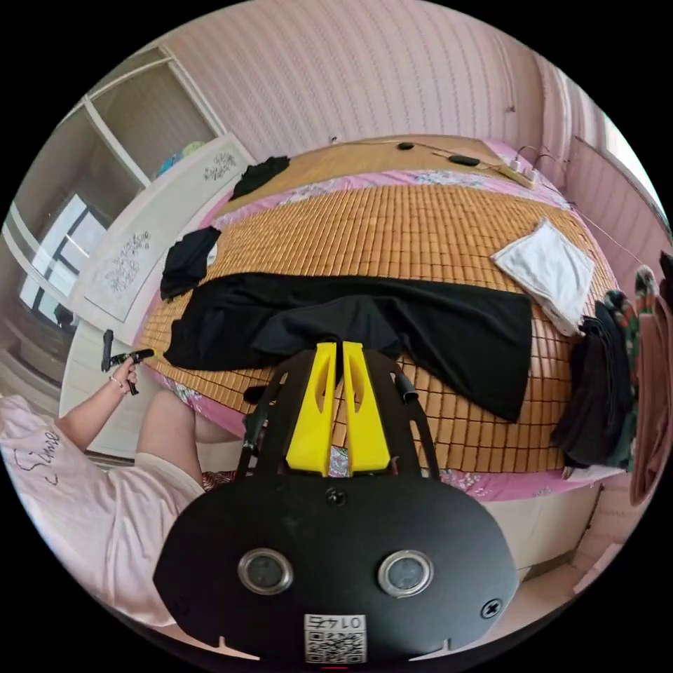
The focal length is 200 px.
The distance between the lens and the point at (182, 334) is 57.8 centimetres.
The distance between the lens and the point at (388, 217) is 52.6 centimetres.
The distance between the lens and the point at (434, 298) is 36.3 centimetres.
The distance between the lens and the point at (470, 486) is 22.6 centimetres.
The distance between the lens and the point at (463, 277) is 37.3 centimetres.
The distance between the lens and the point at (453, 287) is 36.5 centimetres.
